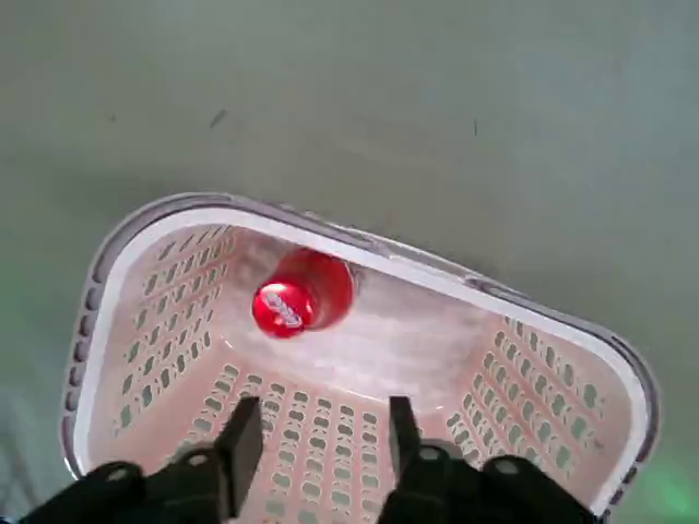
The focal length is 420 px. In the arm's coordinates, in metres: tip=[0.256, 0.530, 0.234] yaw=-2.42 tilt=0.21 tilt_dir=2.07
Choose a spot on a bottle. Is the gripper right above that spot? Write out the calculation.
Bottle: pixel (307, 295)
Spot straight below the gripper: (349, 270)
Offset right in the picture ≈ -0.021 m
Offset up in the picture ≈ 0.006 m (as if seen from straight overhead; perspective puts the point's pixel below the landing spot)
Picture right, in the arm's axes = (cos(yaw), sin(yaw)) = (cos(-2.42), sin(-2.42)) = (-0.751, -0.661)
Picture up, in the arm's axes = (-sin(yaw), cos(yaw)) = (0.661, -0.751)
Move = offset right × picture right + offset up × picture up = -0.021 × (-0.751, -0.661) + 0.006 × (0.661, -0.751) = (0.020, 0.009) m
Goal = tip + move = (0.256, 0.530) + (0.020, 0.009) = (0.276, 0.539) m
Distance to move = √(0.020² + 0.009²) = 0.022 m
Lined up (within 0.02 m)? 0.022 ≥ 0.02, so no
